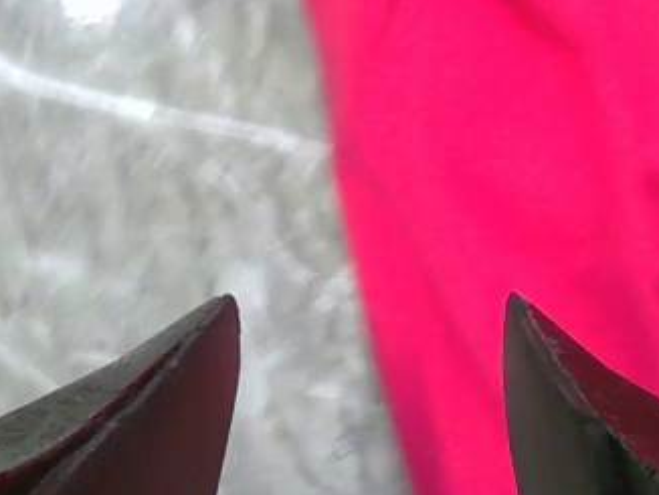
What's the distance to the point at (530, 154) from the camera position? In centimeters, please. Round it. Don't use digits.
Twenty-three centimetres.
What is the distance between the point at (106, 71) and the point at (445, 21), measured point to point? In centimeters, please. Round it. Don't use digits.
Ten centimetres.
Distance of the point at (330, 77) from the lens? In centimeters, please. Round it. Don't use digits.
Twenty-three centimetres.
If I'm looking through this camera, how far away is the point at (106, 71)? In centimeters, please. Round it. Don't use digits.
Twenty-three centimetres.
